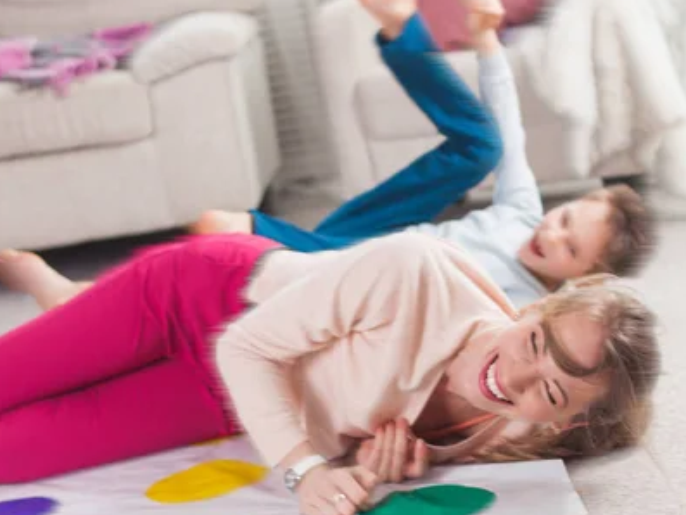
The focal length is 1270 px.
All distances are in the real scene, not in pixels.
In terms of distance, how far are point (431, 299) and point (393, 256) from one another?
9cm

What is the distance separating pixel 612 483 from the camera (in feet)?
5.81

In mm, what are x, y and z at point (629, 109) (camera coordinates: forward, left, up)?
(3204, -724, 373)

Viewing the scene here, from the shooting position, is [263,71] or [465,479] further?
[263,71]

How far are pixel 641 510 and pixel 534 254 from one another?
2.09ft

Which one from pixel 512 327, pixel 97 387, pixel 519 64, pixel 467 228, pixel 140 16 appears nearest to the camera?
pixel 512 327

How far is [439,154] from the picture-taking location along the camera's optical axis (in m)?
2.52

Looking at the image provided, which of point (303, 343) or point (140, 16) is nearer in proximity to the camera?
point (303, 343)

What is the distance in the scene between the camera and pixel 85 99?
318 centimetres

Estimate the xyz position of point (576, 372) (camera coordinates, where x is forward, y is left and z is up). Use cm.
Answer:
(154, -28, -14)

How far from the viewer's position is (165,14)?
3.78 metres

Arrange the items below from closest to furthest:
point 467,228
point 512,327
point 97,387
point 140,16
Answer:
point 512,327 → point 97,387 → point 467,228 → point 140,16

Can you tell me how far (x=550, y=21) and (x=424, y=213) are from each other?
88cm

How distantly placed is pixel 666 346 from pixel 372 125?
123 cm

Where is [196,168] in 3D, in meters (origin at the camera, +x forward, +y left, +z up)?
(3.27, 0.38, 0.23)

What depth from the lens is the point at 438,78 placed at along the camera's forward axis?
93.6 inches

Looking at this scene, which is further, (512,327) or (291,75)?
(291,75)

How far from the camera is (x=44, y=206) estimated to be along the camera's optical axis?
3210 millimetres

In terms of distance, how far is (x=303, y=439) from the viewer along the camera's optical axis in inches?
66.9

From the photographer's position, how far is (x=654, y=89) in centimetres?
313

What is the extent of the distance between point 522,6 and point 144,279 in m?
1.87

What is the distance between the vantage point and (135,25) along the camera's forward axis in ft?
12.2
